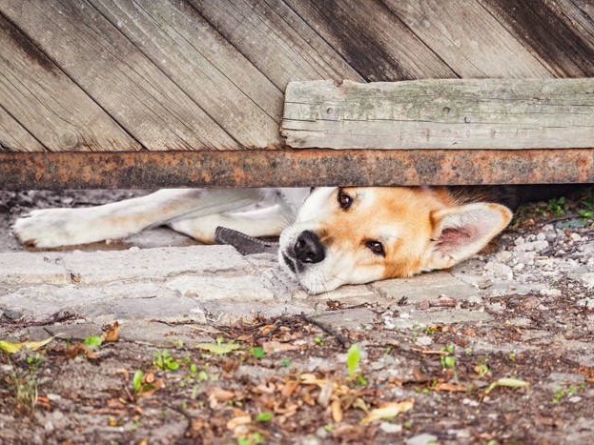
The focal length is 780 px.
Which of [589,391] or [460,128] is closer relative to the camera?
[589,391]

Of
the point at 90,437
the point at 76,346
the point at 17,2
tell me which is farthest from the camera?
the point at 17,2

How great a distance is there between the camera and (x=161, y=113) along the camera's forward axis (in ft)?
13.5

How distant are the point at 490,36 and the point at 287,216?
2026 mm

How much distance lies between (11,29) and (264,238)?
2340 mm

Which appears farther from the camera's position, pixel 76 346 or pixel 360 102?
pixel 360 102

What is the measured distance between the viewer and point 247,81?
4108 millimetres

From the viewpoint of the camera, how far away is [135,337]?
3.33 m

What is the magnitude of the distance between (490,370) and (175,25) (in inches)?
90.6

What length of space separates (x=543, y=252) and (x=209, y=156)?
214 cm

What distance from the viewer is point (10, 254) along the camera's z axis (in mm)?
4392

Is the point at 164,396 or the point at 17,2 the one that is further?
the point at 17,2

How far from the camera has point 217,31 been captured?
4022 mm

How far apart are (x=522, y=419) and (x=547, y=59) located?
7.40ft

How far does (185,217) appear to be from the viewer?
5.47m

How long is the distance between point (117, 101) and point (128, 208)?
134 cm

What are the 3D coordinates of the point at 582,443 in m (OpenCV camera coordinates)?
(0.93, 0.72, 2.54)

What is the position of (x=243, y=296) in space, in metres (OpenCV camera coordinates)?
(-0.27, 0.38, 3.97)

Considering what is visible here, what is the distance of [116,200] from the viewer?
20.3 feet

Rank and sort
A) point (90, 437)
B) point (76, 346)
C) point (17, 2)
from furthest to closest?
point (17, 2)
point (76, 346)
point (90, 437)

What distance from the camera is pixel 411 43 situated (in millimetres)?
4120

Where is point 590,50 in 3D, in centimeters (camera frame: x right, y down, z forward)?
(159, -94, 423)

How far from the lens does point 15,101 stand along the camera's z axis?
4.02 meters
